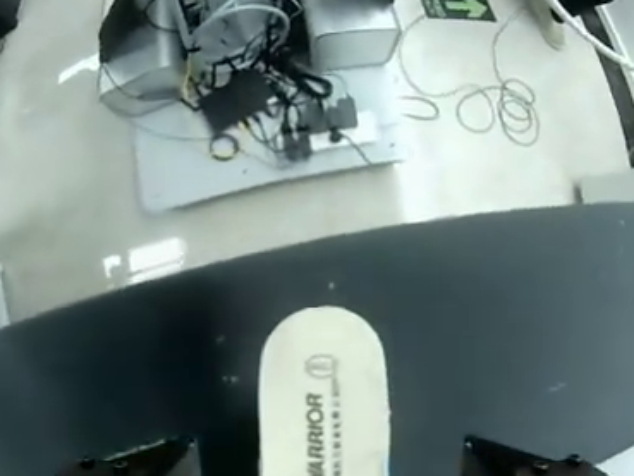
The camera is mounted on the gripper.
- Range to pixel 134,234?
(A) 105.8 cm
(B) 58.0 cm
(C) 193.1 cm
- A
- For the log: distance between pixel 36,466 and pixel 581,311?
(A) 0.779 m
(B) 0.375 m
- A
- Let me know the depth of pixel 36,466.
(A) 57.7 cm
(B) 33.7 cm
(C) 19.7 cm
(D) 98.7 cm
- B
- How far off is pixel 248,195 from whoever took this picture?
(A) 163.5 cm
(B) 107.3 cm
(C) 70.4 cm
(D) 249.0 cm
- B
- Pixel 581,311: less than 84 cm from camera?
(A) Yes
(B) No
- A
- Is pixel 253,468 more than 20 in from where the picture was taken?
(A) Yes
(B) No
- B
